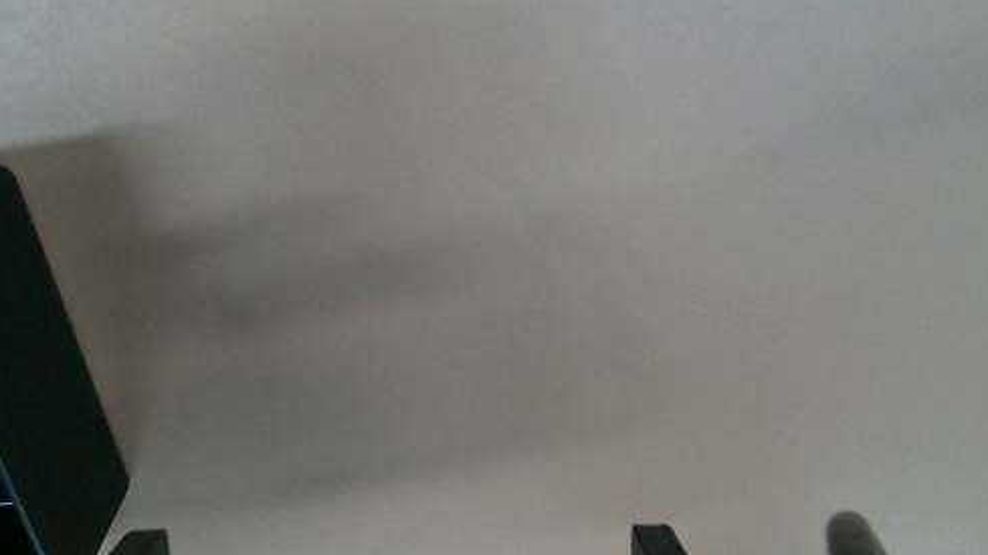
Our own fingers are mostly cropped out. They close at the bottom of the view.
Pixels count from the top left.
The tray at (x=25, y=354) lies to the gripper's left.
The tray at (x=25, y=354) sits forty centimetres from the camera.
